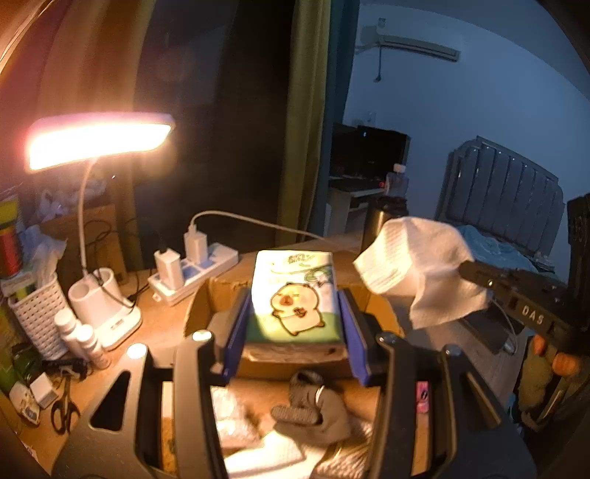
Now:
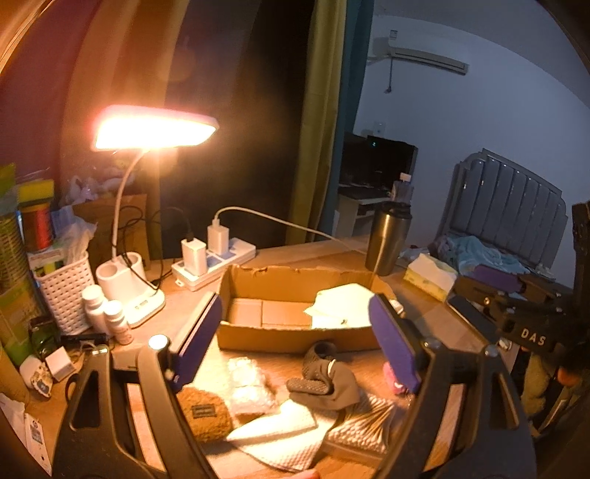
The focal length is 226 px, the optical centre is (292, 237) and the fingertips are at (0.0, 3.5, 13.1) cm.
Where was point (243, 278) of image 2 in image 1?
[222, 292]
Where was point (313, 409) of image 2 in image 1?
[300, 441]
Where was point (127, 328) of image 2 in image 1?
[102, 352]
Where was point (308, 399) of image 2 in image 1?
[294, 430]
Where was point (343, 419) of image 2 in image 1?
[334, 452]
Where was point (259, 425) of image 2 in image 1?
[241, 459]
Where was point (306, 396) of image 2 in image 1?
[292, 427]
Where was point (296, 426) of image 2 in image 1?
[281, 459]
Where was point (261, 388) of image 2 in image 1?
[241, 421]
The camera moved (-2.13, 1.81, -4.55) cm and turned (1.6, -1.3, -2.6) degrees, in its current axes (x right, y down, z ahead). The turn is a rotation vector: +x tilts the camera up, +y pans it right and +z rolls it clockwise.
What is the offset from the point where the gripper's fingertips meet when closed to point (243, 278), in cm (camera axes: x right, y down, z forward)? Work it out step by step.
Same point in image 1: (222, 292)
Lens distortion: too large to triangulate
Estimated depth: about 35.8 cm
Right of the camera: about -8.0 cm
Down from the camera: about 6.7 cm
From the fingertips = (right, down, depth) - fingertips = (-8.0, 6.7, 35.8) - (0.0, 3.5, 13.1) = (-8.0, 3.2, 22.7) cm
Between the fingers? no
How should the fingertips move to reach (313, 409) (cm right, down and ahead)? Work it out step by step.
Same point in image 1: (300, 441)
Lens distortion: too large to triangulate
Estimated depth: about 19.9 cm
Right of the camera: about 2.3 cm
Down from the camera: about 19.3 cm
From the fingertips = (right, down, depth) - fingertips = (2.3, 19.3, 19.9) - (0.0, 3.5, 13.1) = (2.3, 15.8, 6.8) cm
Between the fingers? no
